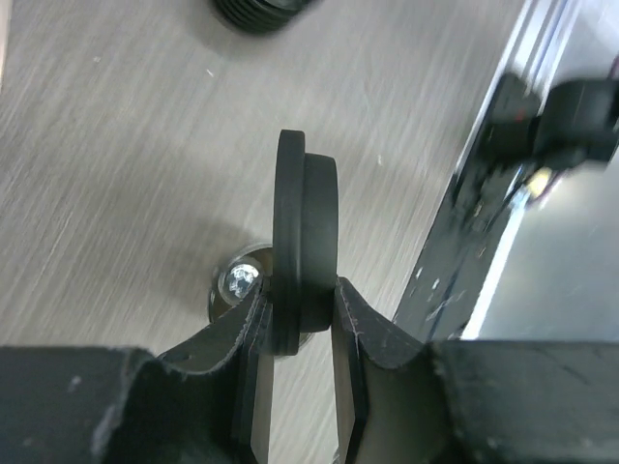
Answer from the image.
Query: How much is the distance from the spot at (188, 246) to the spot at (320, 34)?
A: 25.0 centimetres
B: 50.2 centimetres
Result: A: 25.0 centimetres
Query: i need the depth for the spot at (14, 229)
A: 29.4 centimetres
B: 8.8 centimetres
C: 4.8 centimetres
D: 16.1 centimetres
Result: A: 29.4 centimetres
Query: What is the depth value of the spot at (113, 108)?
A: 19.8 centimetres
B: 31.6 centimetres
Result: B: 31.6 centimetres
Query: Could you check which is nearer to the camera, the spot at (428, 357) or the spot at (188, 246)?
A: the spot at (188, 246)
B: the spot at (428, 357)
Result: B: the spot at (428, 357)
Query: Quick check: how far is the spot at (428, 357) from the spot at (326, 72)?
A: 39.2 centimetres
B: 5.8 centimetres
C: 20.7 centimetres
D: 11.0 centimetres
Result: A: 39.2 centimetres
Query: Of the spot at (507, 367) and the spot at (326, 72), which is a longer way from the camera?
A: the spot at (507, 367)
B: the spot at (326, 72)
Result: B: the spot at (326, 72)
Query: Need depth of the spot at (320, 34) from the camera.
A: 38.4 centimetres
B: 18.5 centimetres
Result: A: 38.4 centimetres
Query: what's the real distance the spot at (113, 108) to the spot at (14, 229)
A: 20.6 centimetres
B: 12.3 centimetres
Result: B: 12.3 centimetres
